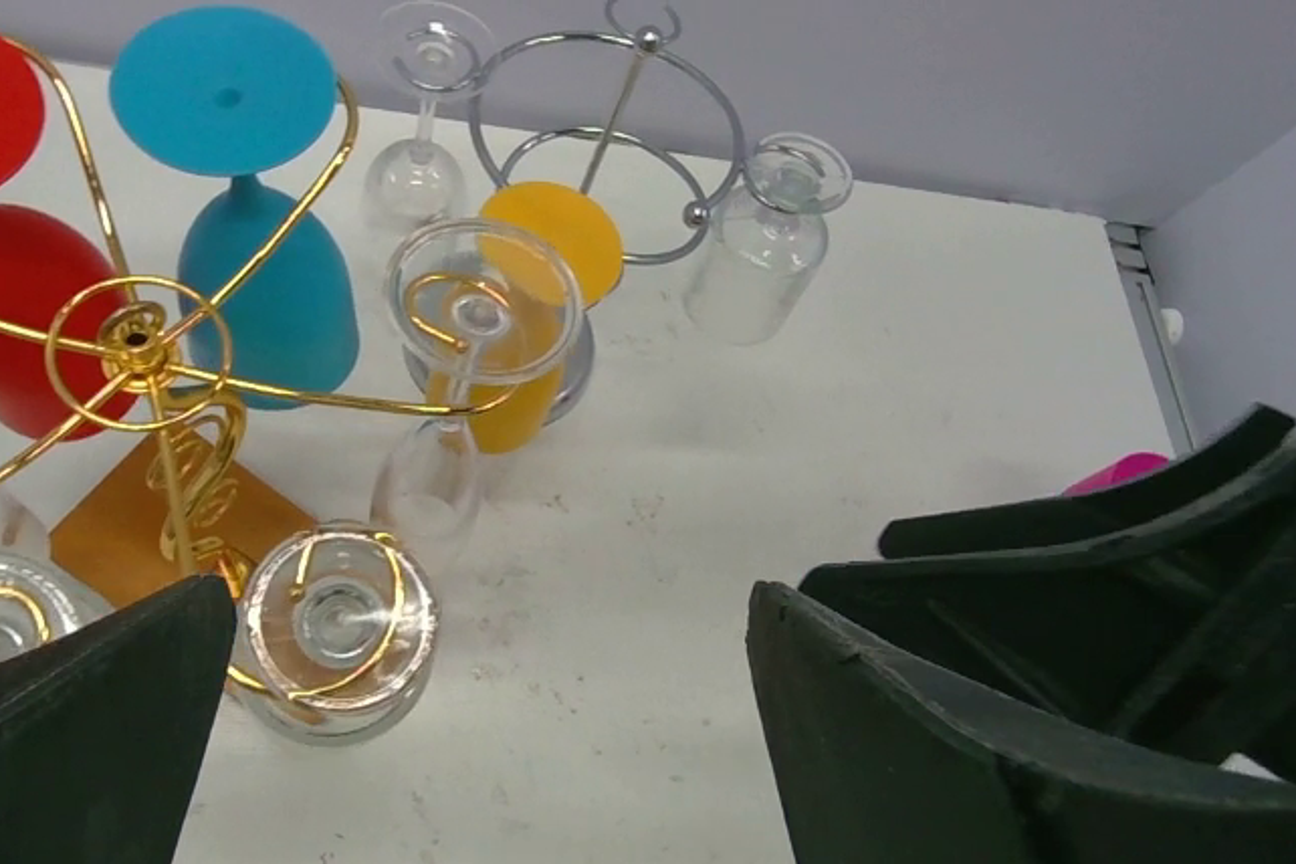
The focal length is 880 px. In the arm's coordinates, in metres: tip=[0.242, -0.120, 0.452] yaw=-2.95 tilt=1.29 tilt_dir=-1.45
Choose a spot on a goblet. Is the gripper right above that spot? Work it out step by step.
Goblet: pixel (437, 45)
Where the gripper would land: (356, 785)
Gap right in the image ≈ 0.001 m
Gap up in the image ≈ 0.354 m
Image right, in the arm's axes = (cos(yaw), sin(yaw)) = (cos(-2.95), sin(-2.95)) = (-0.982, -0.190)
Image up, in the arm's axes = (-sin(yaw), cos(yaw)) = (0.190, -0.982)
Move = gap right × image right + gap up × image up = 0.001 × (-0.982, -0.190) + 0.354 × (0.190, -0.982) = (0.066, -0.348) m
New position = tip + move = (0.242, -0.120) + (0.066, -0.348) = (0.308, -0.468) m
Distance to move = √(0.066² + (-0.348)²) = 0.354 m
Lined up (within 0.02 m)? 0.354 ≥ 0.02, so no
